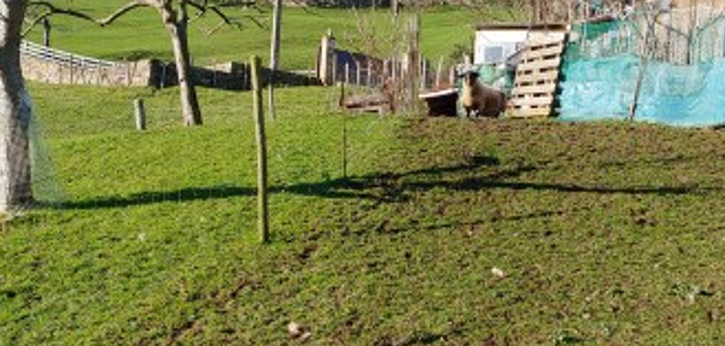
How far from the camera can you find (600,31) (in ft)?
82.3

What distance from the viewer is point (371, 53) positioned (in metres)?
27.8

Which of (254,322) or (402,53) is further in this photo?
(402,53)

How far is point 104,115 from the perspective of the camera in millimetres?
29365

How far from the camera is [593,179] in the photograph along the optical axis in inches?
582

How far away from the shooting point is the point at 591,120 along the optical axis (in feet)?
67.1

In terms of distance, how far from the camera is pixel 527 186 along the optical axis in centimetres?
1443

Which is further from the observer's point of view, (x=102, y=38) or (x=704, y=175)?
(x=102, y=38)

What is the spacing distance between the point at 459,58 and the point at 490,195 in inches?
1146

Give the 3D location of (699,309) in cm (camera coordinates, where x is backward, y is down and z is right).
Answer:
(-1000, 114, 281)

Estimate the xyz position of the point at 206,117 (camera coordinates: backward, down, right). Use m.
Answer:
(-28.60, -1.27, -3.59)

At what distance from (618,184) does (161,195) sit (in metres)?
5.44

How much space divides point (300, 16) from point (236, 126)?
49.8 m

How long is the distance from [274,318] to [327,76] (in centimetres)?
2998

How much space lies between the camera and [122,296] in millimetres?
11079

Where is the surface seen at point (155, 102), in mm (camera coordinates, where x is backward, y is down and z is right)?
(-32003, -1807, -5307)

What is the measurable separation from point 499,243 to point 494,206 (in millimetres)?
1449

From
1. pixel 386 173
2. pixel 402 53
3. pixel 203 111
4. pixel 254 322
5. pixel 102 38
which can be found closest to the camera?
pixel 254 322

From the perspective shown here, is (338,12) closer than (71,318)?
No

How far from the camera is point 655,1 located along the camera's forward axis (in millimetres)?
26677

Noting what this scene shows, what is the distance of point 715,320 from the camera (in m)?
9.68

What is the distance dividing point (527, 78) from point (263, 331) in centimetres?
1332

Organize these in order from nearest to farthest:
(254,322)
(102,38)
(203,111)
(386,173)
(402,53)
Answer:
(254,322)
(386,173)
(402,53)
(203,111)
(102,38)
